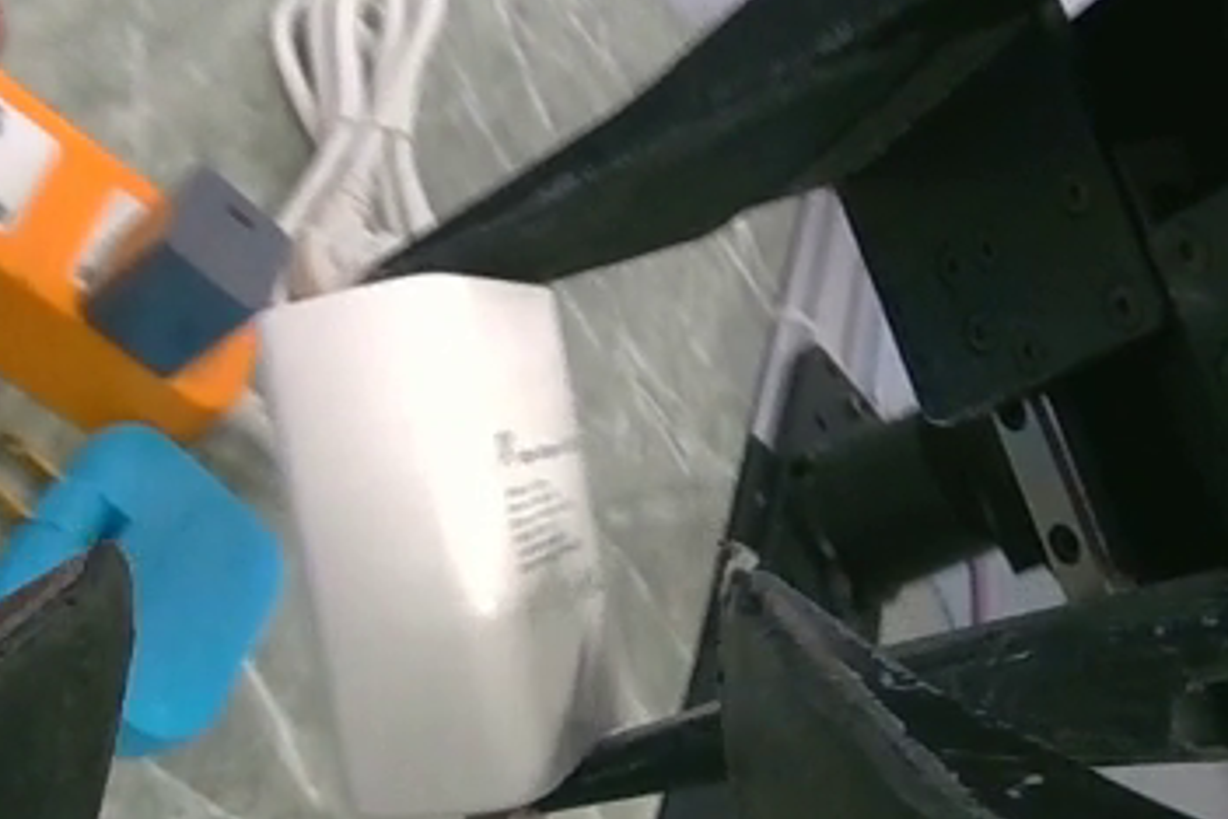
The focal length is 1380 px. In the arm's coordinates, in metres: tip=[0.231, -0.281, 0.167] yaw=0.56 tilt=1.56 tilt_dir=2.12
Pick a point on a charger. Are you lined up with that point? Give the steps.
Charger: at (428, 530)
Where the gripper would land if lowered vertically: (420, 591)
Offset right in the picture ≈ -0.003 m
Offset up in the picture ≈ 0.004 m
Picture right, in the arm's axes = (cos(yaw), sin(yaw)) = (cos(0.56), sin(0.56)) = (0.847, 0.531)
Picture up, in the arm's axes = (-sin(yaw), cos(yaw)) = (-0.531, 0.847)
Move = offset right × picture right + offset up × picture up = -0.003 × (0.847, 0.531) + 0.004 × (-0.531, 0.847) = (-0.005, 0.002) m
New position = tip + move = (0.231, -0.281) + (-0.005, 0.002) = (0.226, -0.279) m
Distance to move = √((-0.005)² + 0.002²) = 0.005 m
Lined up (within 0.02 m)? 0.005 < 0.02, so yes
